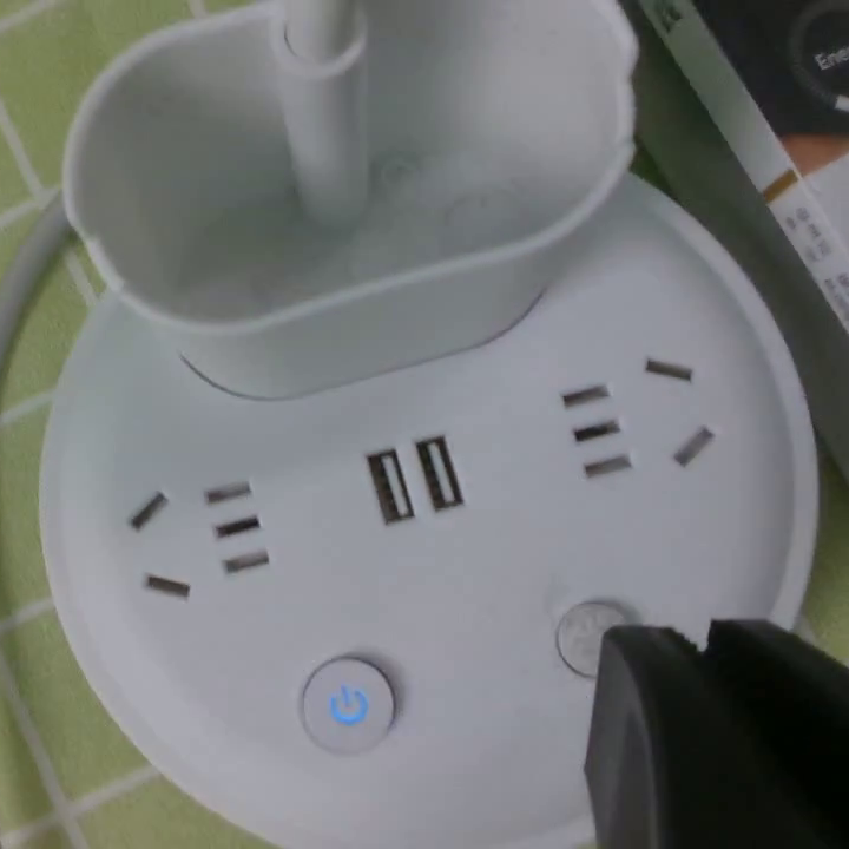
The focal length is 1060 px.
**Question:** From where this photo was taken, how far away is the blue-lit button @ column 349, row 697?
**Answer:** The camera is 176 millimetres from the blue-lit button @ column 349, row 697.

